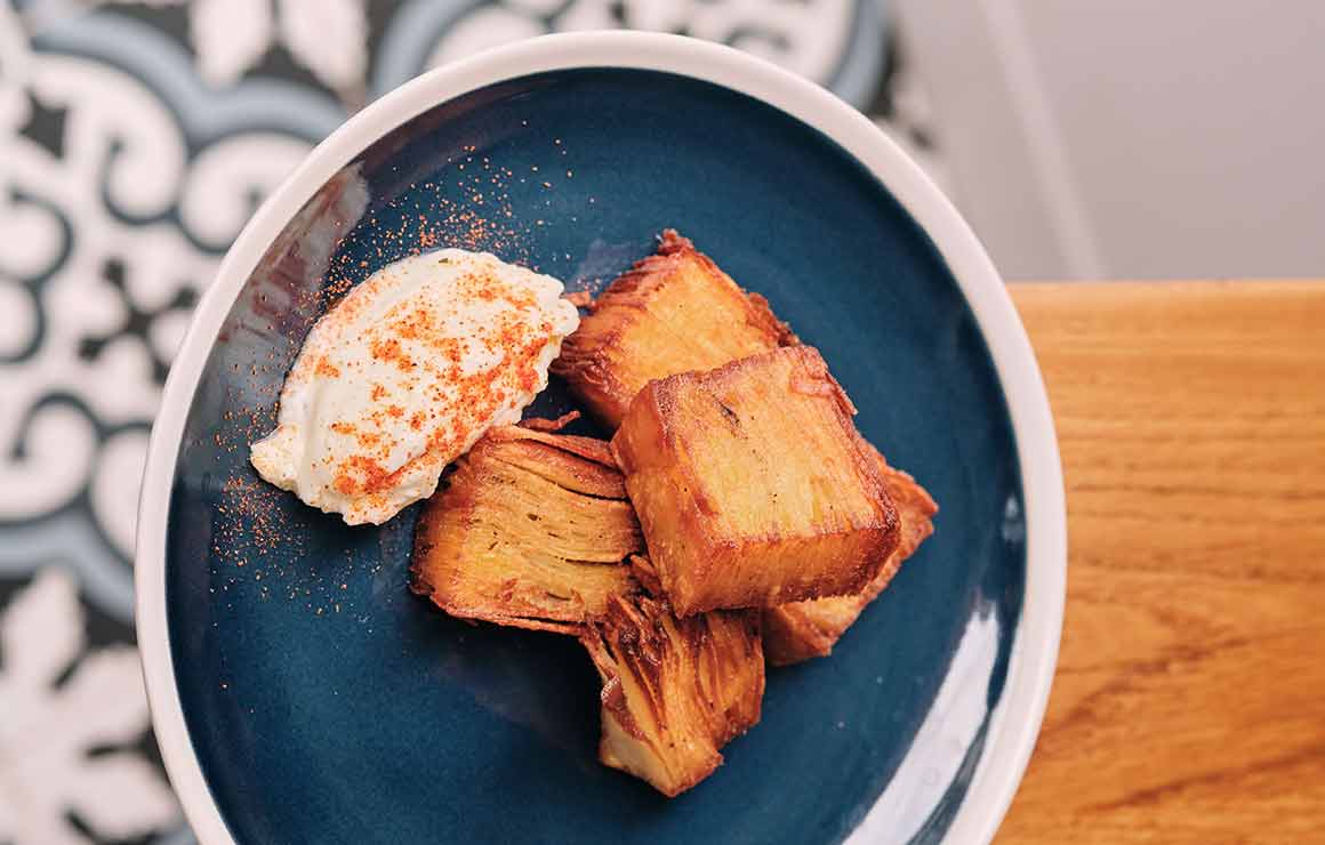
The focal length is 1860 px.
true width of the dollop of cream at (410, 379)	4.1 cm.
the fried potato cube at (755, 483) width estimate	5.8 cm.
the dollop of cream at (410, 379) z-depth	39.0 cm.
